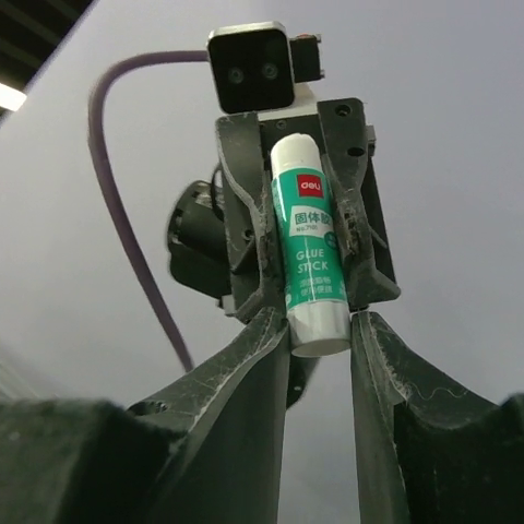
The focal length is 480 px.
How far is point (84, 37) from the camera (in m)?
0.675
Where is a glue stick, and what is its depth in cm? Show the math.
Pixel: (309, 251)
Edge pixels: (283, 248), (336, 241)
Span in the image = sqrt((336 - 283)^2 + (248 - 241)^2) = 53 px
Physical span ≈ 1.7 cm
Depth = focal length * physical span / span in the image = 480 * 1.7 / 53 = 15.4 cm
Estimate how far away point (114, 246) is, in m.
0.702
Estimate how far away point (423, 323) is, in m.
0.715
